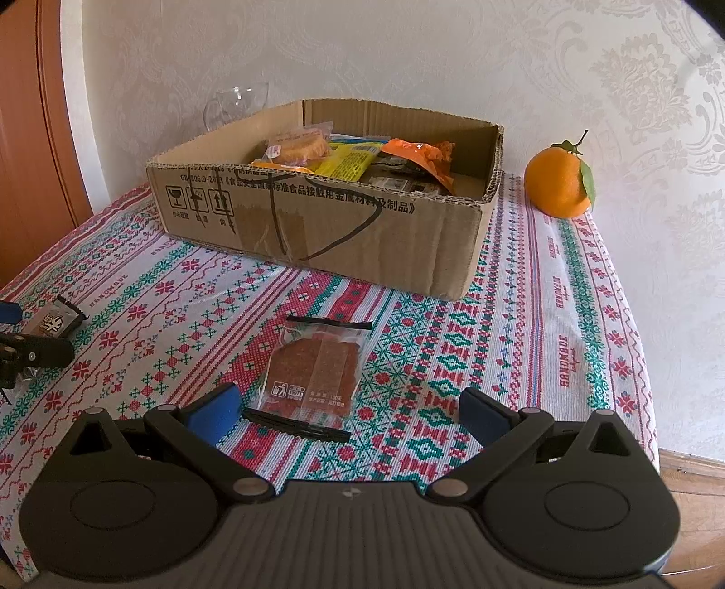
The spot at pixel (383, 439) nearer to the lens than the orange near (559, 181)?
Yes.
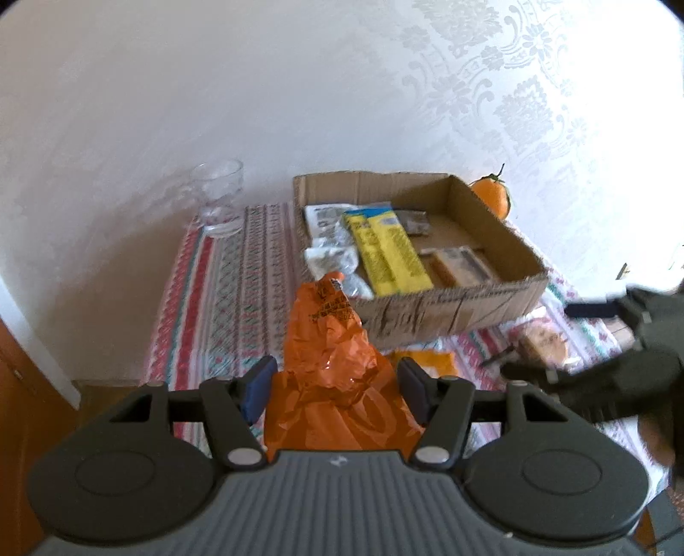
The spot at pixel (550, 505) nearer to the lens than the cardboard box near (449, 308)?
Yes.
